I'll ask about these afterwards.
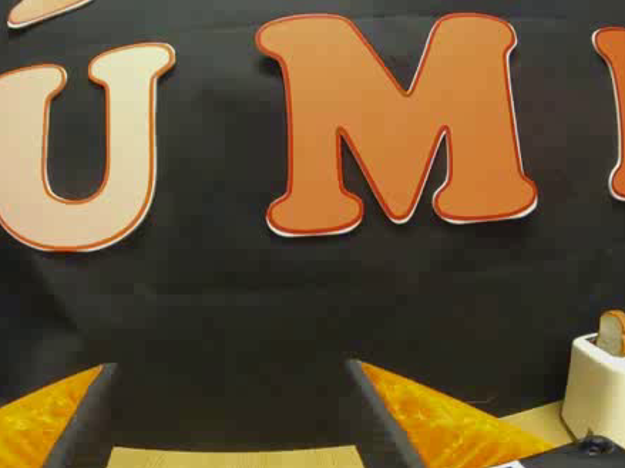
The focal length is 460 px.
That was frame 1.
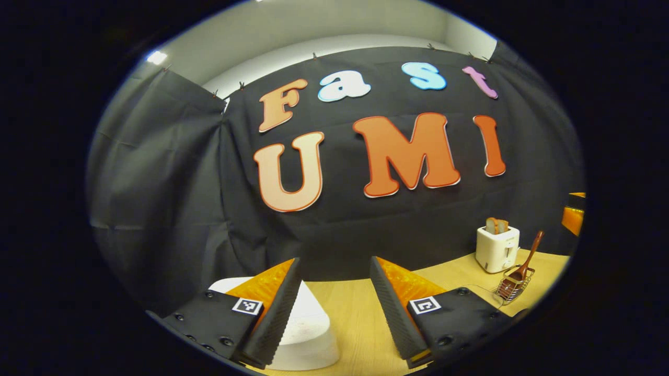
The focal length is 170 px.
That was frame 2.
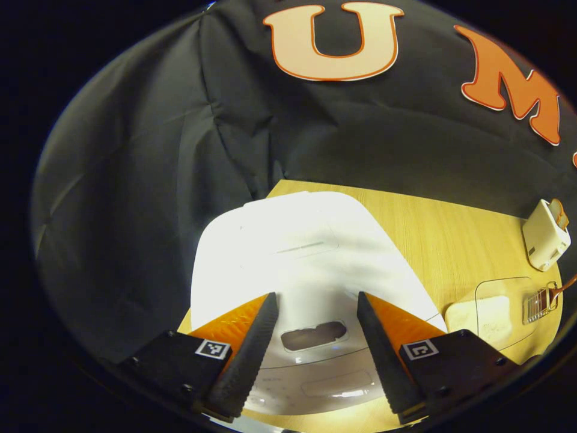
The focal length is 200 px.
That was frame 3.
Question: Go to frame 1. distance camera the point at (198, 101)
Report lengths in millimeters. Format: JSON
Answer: {"result_mm": 545}

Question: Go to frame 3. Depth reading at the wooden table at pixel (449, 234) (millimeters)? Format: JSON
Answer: {"result_mm": 339}

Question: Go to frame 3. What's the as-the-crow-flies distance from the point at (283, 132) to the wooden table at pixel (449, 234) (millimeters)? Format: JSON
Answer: {"result_mm": 520}

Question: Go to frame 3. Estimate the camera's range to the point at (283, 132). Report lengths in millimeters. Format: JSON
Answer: {"result_mm": 475}

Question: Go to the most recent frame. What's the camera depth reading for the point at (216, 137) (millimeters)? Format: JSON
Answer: {"result_mm": 503}

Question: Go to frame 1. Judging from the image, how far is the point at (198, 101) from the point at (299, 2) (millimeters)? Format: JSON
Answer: {"result_mm": 212}

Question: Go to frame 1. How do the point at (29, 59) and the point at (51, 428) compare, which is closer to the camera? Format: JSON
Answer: {"result": "point at (51, 428)"}

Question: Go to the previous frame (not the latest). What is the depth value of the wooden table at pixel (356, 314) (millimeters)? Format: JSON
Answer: {"result_mm": 383}

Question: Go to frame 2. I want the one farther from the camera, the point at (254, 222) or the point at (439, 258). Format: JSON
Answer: {"result": "point at (254, 222)"}

